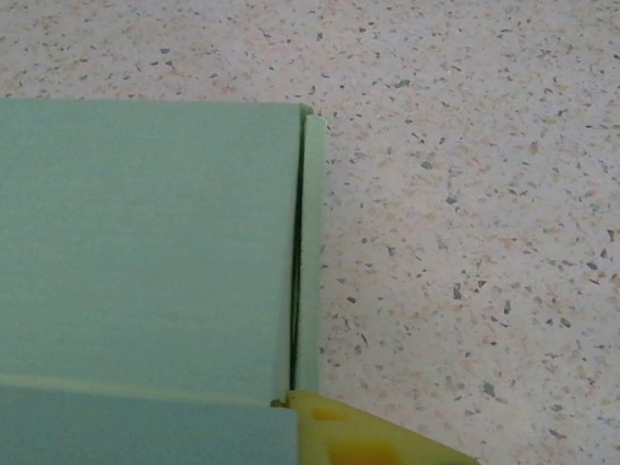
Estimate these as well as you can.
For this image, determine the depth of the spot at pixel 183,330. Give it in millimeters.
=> ~107mm.
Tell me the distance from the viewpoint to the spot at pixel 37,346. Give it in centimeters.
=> ~10.2cm.
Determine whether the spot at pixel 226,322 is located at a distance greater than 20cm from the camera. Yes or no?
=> No.
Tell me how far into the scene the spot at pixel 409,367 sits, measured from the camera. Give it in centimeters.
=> ~14.8cm.
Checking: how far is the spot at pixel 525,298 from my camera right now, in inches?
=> ~6.3in.
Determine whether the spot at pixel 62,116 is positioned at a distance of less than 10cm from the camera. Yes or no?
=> No.
